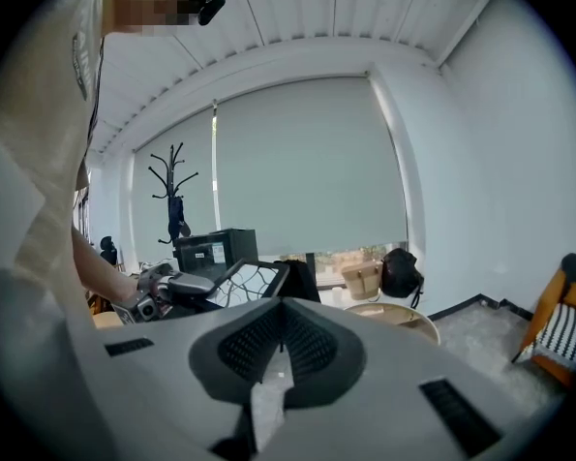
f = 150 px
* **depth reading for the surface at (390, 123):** 98 cm.
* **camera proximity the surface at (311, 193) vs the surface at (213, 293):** The surface at (213, 293).
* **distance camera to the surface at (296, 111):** 115 cm.
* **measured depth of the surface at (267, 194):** 124 cm.
